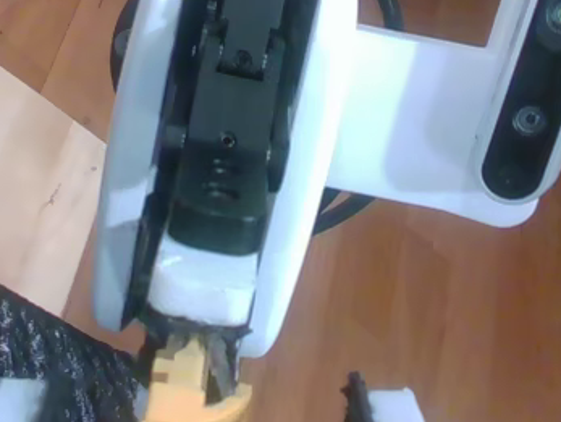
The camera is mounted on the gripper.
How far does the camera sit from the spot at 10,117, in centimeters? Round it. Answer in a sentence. Along the camera's viewing axis, the spot at 10,117 is 70 centimeters out.
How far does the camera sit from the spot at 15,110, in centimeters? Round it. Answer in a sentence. Along the camera's viewing axis, the spot at 15,110 is 71 centimeters out.
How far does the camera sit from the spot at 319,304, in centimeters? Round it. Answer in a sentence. Along the camera's viewing axis, the spot at 319,304 is 219 centimeters out.
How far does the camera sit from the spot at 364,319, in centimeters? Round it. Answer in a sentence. Along the camera's viewing axis, the spot at 364,319 is 230 centimeters out.
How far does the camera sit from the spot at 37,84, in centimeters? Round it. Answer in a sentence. Along the camera's viewing axis, the spot at 37,84 is 182 centimeters out.
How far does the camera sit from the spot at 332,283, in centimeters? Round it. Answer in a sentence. Along the camera's viewing axis, the spot at 332,283 is 224 centimeters out.
